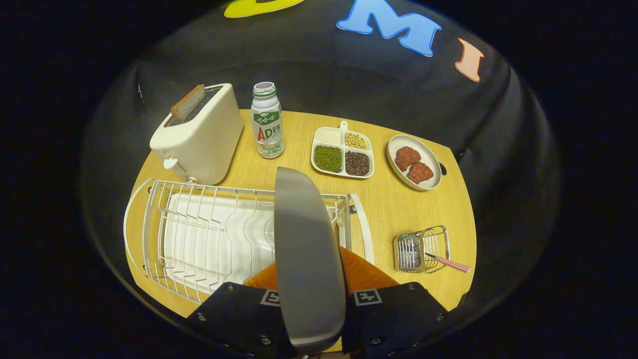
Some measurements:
need distance the point at x=407, y=103 to the point at x=330, y=106
In inches, please. Just the number. 12.0
The point at x=221, y=164 or the point at x=272, y=178: which one is nearer the camera? point at x=221, y=164
What's the camera's distance to the point at x=434, y=104? In inches, please. Just the number. 18.7
What's the camera's distance to the point at x=407, y=103? In inches, please. Just the number. 19.6
Give me the range from the camera to the point at x=346, y=133. In inches, please. Just the number. 16.8
For my depth test, please say which of the point at x=232, y=80 and the point at x=330, y=106 is the farther object. point at x=330, y=106
Give an estimate of the distance between the point at x=434, y=104 and the point at x=272, y=178. In inches, please. Just the number. 27.0
What's the as-the-crow-flies distance from the point at x=232, y=80 to the point at x=221, y=164? In inches, please. Just the number. 14.7
